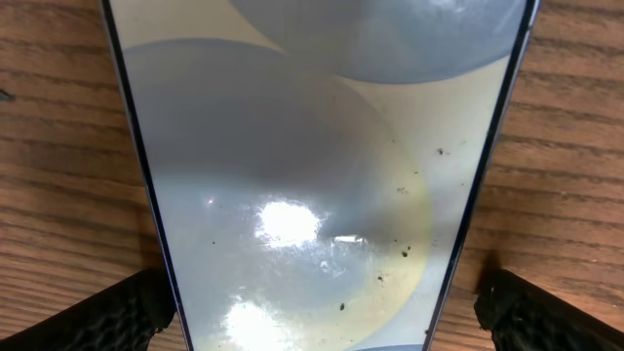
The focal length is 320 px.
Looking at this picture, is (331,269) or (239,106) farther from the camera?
(331,269)

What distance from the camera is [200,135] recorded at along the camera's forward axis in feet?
0.229

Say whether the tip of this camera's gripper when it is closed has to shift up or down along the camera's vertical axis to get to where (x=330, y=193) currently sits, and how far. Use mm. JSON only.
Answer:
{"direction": "up", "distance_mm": 30}

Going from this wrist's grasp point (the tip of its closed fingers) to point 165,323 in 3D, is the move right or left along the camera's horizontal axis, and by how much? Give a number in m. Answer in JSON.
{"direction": "left", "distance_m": 0.042}

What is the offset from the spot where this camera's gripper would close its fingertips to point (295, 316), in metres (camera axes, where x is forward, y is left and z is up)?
(0.001, 0.004, -0.009)

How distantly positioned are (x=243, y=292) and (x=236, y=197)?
0.108 feet

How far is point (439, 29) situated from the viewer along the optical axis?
60mm

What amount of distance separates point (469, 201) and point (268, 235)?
0.052 metres

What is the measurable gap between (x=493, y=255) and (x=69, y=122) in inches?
4.59

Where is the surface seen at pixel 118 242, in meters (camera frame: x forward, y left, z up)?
(0.089, 0.055, -0.019)

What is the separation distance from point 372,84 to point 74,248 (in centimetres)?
9.3

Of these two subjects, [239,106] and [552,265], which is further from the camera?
[552,265]

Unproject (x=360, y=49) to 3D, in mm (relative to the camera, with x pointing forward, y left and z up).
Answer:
(62, -9, 25)

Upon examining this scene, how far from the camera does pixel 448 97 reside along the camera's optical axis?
6.7 cm

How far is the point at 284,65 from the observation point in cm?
6.3

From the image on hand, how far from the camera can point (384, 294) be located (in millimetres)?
93

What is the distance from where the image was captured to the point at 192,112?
0.068 meters

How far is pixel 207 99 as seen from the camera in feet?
0.217

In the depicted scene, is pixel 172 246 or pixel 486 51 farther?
pixel 172 246

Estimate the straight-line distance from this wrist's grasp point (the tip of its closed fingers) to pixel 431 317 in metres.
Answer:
0.041

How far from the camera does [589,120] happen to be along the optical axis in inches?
2.87

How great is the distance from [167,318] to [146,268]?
0.061 ft

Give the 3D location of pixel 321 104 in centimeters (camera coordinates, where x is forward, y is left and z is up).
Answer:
(6.6, -0.2, 1.5)

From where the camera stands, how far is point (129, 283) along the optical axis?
0.077 metres

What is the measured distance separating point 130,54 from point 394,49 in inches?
2.05
